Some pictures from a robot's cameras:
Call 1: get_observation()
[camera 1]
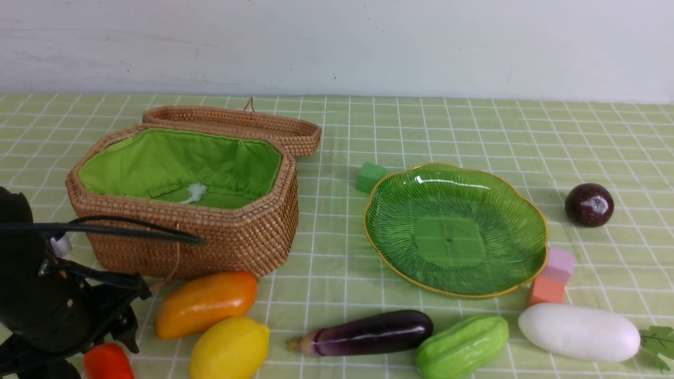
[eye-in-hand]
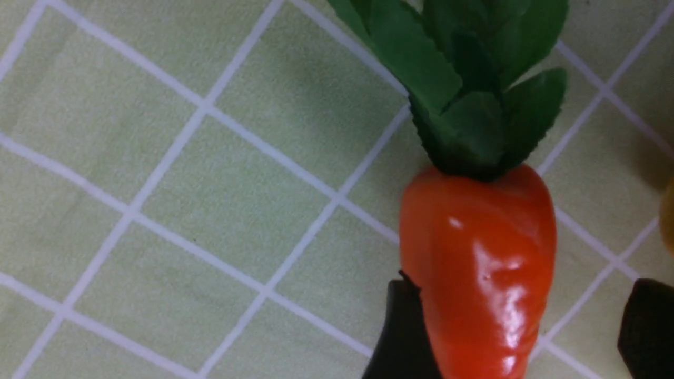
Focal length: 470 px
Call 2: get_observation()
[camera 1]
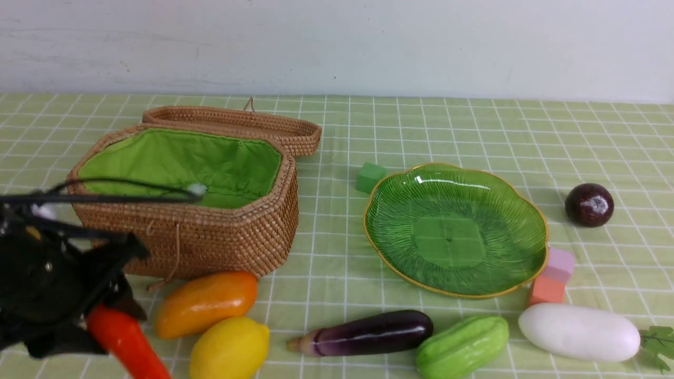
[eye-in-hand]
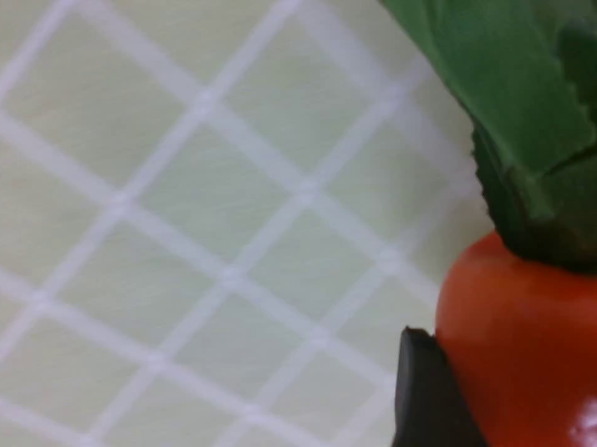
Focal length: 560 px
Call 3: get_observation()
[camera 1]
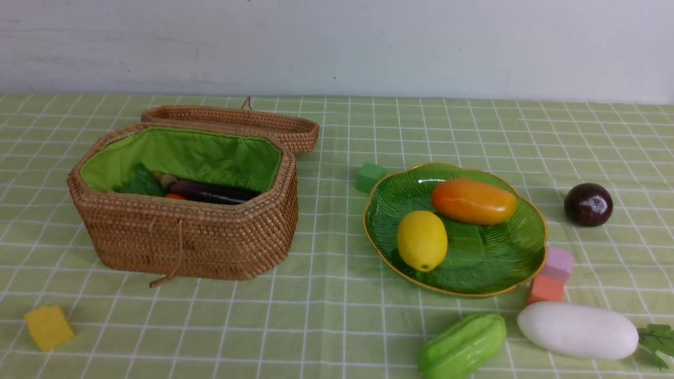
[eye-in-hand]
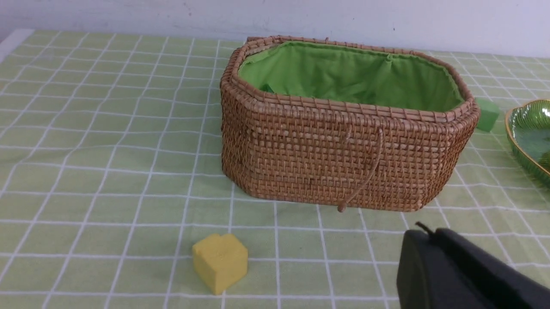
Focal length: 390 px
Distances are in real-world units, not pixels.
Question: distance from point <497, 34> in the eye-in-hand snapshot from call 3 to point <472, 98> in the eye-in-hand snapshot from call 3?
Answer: about 525mm

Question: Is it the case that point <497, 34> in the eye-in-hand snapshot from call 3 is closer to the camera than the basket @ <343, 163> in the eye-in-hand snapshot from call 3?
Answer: no

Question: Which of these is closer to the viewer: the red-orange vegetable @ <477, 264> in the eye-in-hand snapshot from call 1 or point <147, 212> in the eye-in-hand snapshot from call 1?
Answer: the red-orange vegetable @ <477, 264> in the eye-in-hand snapshot from call 1

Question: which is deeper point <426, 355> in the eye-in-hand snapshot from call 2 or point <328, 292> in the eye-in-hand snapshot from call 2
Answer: point <328, 292> in the eye-in-hand snapshot from call 2

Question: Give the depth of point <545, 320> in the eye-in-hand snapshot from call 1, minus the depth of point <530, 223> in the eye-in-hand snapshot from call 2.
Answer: 92mm

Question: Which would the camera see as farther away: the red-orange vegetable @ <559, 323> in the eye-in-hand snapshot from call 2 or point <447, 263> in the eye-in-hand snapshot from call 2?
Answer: point <447, 263> in the eye-in-hand snapshot from call 2

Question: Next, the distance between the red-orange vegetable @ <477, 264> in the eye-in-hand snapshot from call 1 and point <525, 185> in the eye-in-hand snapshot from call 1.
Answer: about 25mm

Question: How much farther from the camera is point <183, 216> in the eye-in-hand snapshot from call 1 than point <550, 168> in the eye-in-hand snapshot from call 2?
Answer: 73mm

